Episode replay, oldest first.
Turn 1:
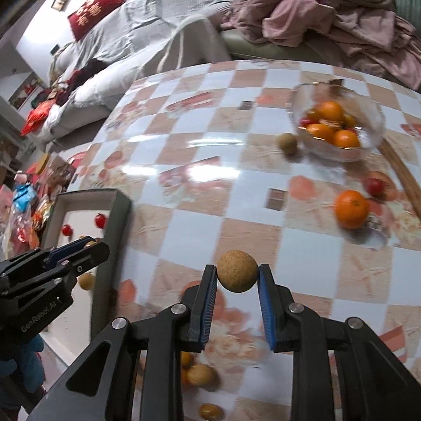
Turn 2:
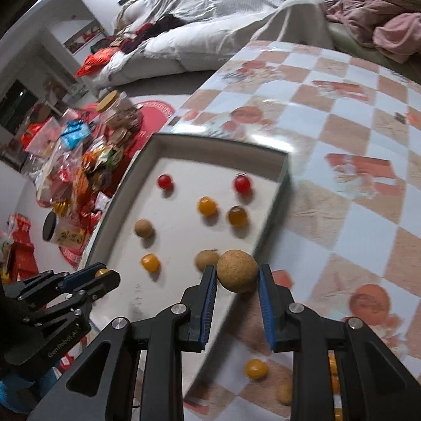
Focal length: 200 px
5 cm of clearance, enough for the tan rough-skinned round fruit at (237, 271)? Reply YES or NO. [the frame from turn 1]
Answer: YES
